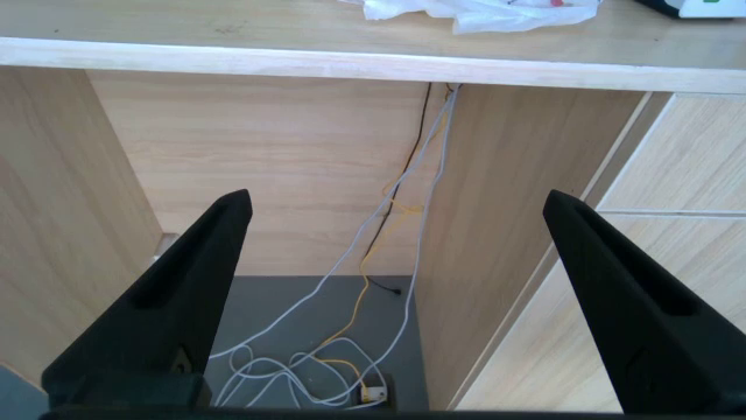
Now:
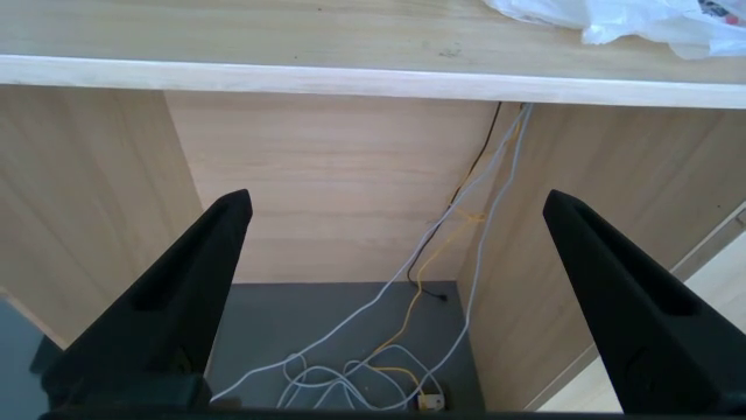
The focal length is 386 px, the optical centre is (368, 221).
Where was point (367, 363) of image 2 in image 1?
[313, 355]
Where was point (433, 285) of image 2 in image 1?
[385, 279]
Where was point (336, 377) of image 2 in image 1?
[280, 369]
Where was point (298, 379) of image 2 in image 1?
[243, 370]
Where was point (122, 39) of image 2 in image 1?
out of view
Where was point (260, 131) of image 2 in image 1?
[192, 121]
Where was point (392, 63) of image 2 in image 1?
[155, 36]
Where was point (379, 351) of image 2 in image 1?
[326, 344]
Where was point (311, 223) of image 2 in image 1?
[257, 214]
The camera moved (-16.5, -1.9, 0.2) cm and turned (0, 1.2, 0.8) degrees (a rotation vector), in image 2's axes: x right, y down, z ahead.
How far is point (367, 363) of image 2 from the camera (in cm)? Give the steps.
Same point in image 1: (313, 355)
Lens distortion: small
Corrected for the turn = (313, 355) rotated by (0, -1.2, -0.8) degrees = (307, 356)
Shift in x = 307 - 367 = -60 px
Pixels from centre = 307 - 368 = -61 px
Depth = (focal length * move right - pixels from centre * move ahead) / shift = (386 * (-16.5) - (-61) * 0.2) / (-60) = (-6369 - (-12.2)) / (-60) = -6356.8 / (-60) = 105.9 cm
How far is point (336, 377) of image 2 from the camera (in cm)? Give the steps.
Same point in image 1: (280, 369)
Lens distortion: small
Corrected for the turn = (280, 369) rotated by (0, -1.2, -0.8) degrees = (274, 371)
Shift in x = 274 - 336 = -62 px
Pixels from centre = 274 - 368 = -94 px
Depth = (focal length * move right - pixels from centre * move ahead) / shift = (386 * (-16.5) - (-94) * 0.2) / (-62) = (-6369 - (-18.8)) / (-62) = -6350.2 / (-62) = 102.4 cm
